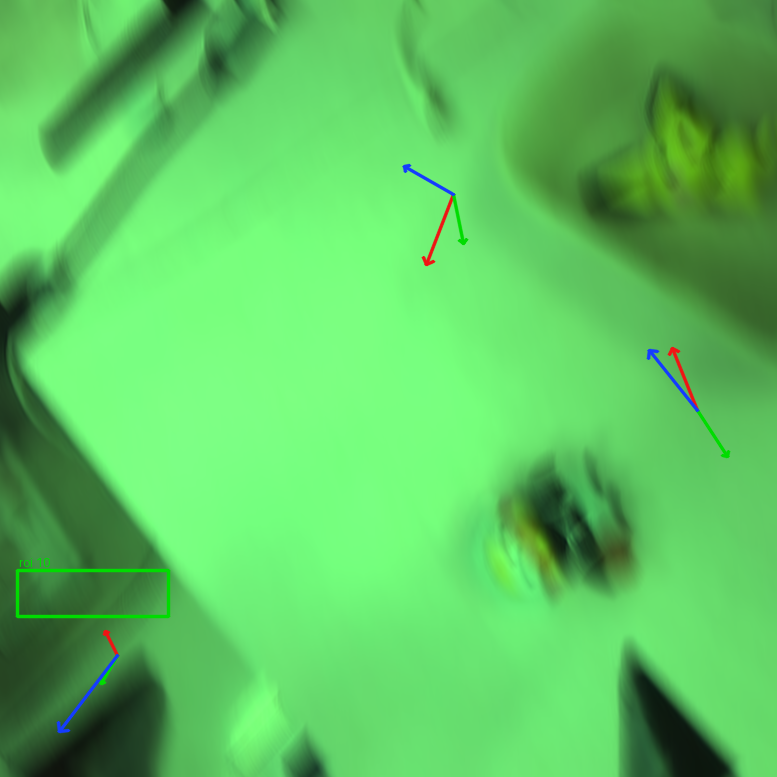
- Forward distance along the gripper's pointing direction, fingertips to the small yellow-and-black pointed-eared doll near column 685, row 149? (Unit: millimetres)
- 256 millimetres
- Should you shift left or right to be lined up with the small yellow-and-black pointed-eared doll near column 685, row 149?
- right
